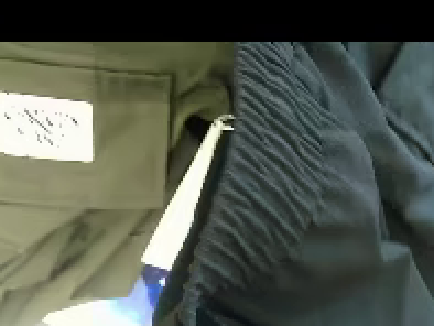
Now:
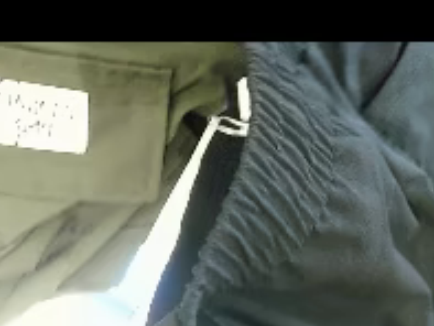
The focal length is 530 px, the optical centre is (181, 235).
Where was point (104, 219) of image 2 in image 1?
[114, 226]
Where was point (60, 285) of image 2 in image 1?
[74, 294]
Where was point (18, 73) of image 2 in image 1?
[23, 86]
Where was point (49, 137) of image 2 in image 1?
[57, 148]
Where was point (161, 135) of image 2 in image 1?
[164, 140]
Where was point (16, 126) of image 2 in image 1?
[26, 138]
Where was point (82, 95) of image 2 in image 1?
[87, 106]
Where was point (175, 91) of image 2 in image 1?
[175, 96]
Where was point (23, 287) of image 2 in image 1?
[38, 296]
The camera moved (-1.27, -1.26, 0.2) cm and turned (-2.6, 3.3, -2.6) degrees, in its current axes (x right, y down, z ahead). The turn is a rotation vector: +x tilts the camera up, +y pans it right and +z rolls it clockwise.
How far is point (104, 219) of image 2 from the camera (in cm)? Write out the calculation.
Match in image 1: (114, 226)
Lens distortion: small
Without the rotation = (114, 226) rotated by (2.6, -3.3, 2.6) degrees = (84, 198)
Disparity in y = 198 - 219 = -21 px
Pixels from centre = 198 - 235 = -37 px
Depth = (focal length * move down - pixels from centre * move ahead) / disparity = (530 * (-1.26) - (-37) * 0.2) / (-21) = (-667.8 - (-7.4)) / (-21) = -660.4 / (-21) = 31.4 cm
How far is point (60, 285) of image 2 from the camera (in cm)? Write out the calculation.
Match in image 1: (74, 294)
Lens distortion: small
Without the rotation = (74, 294) rotated by (2.6, -3.3, 2.6) degrees = (40, 265)
Disparity in x = 40 - 60 = -20 px
Pixels from centre = 40 - 181 = -141 px
Depth = (focal length * move right - pixels from centre * move ahead) / disparity = (530 * (-1.27) - (-141) * 0.2) / (-20) = (-673.1 - (-28.2)) / (-20) = -644.9 / (-20) = 32.2 cm
